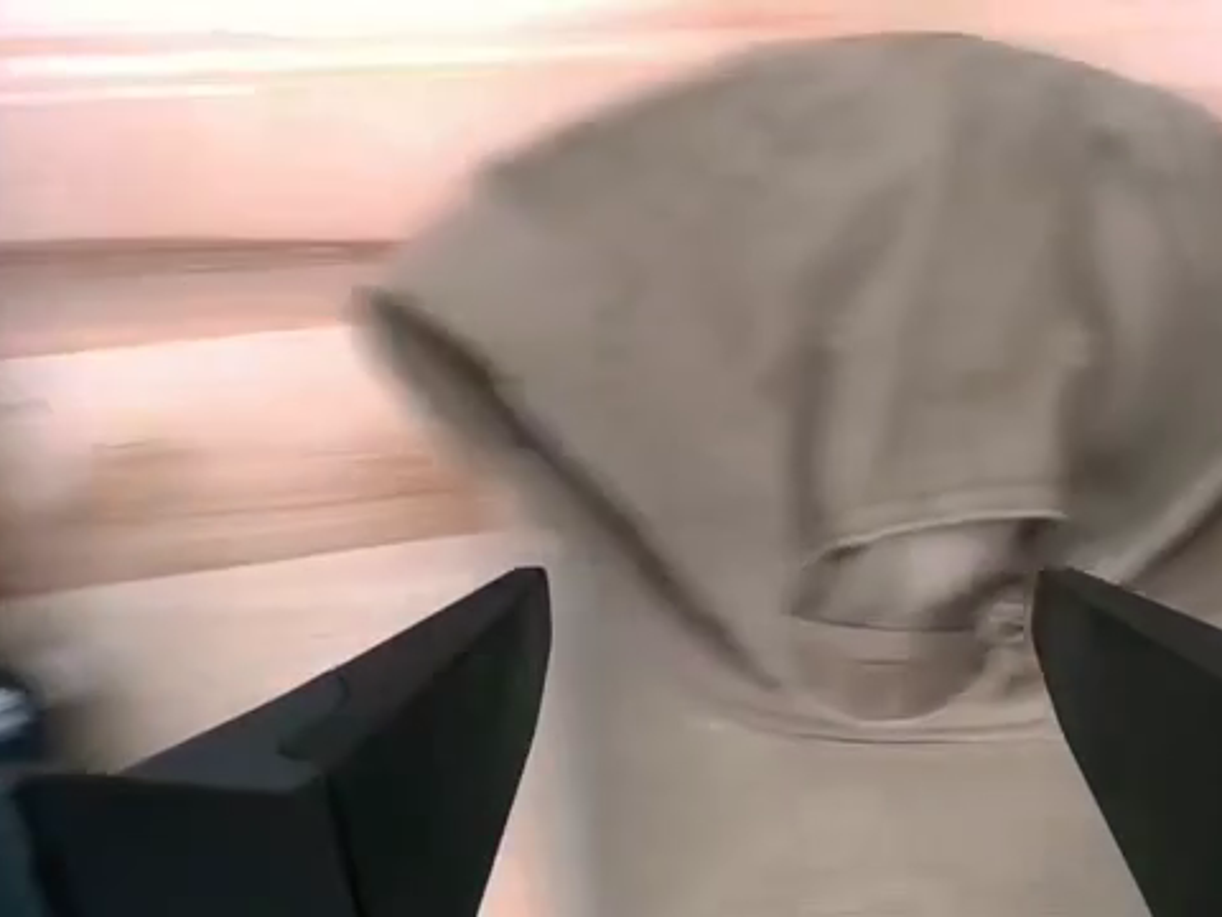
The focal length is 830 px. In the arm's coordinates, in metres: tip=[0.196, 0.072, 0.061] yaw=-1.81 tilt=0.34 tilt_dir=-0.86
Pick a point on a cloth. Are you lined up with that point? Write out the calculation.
Cloth: at (897, 327)
Going straight down, the gripper lands at: (702, 526)
Gap right in the picture ≈ 0.044 m
Gap up in the picture ≈ 0.045 m
Picture right, in the arm's axes = (cos(yaw), sin(yaw)) = (cos(-1.81), sin(-1.81)) = (-0.237, -0.972)
Picture up, in the arm's axes = (-sin(yaw), cos(yaw)) = (0.972, -0.237)
Move = gap right × picture right + gap up × picture up = 0.044 × (-0.237, -0.972) + 0.045 × (0.972, -0.237) = (0.033, -0.053) m
New position = tip + move = (0.196, 0.072) + (0.033, -0.053) = (0.229, 0.019) m
Length of the move = √(0.033² + (-0.053)²) = 0.062 m
Lined up (within 0.02 m)? 0.062 ≥ 0.02, so no
